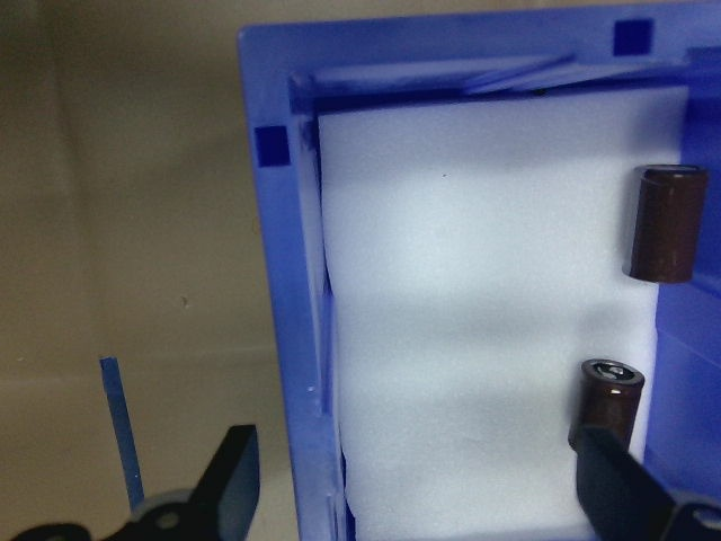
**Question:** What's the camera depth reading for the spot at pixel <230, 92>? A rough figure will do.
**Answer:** ~256 millimeters

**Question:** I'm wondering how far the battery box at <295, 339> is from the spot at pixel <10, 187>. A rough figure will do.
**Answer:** ~195 millimeters

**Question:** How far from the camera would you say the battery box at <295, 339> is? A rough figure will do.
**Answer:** ~165 millimeters

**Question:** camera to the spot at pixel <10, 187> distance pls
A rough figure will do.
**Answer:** ~262 millimeters

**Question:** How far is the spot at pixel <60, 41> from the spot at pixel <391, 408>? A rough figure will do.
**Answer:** ~251 millimeters

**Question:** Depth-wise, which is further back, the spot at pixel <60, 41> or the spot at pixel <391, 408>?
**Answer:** the spot at pixel <391, 408>

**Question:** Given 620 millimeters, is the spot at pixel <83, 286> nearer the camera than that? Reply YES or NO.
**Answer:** YES

